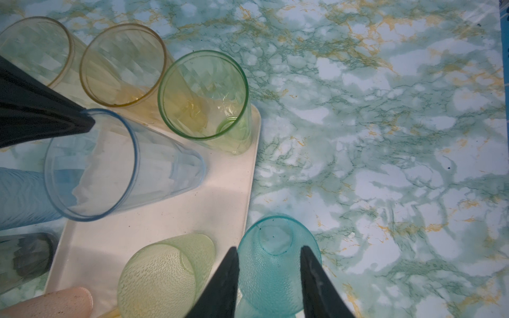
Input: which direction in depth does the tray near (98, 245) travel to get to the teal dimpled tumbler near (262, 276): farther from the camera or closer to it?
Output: Closer
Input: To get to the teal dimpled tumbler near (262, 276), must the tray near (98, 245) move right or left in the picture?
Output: Right
